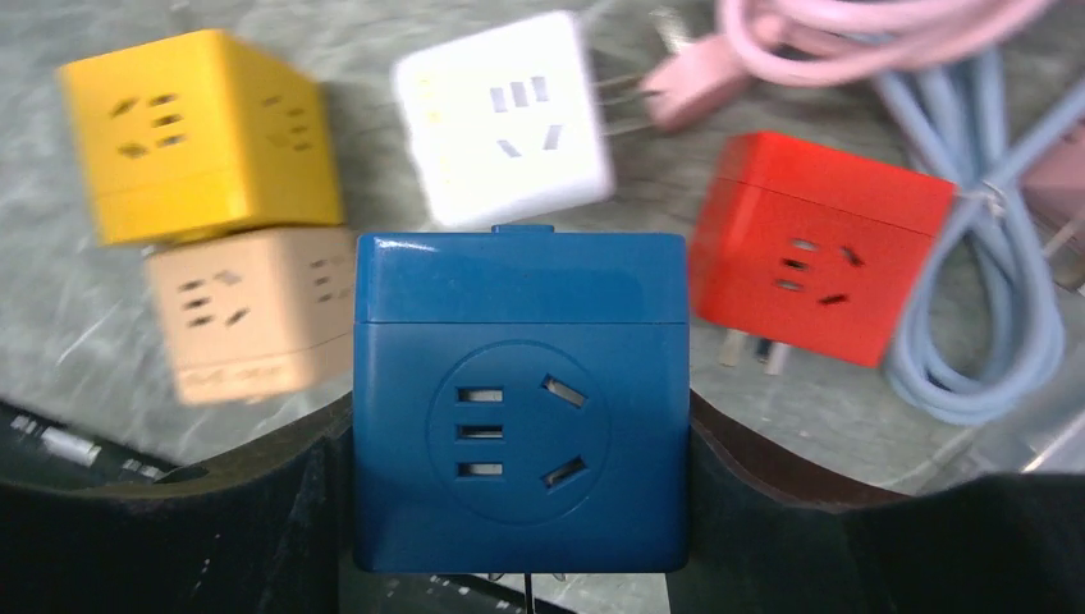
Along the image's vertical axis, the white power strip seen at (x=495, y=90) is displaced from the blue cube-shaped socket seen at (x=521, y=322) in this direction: up.
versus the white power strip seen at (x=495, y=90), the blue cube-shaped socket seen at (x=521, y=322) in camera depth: closer
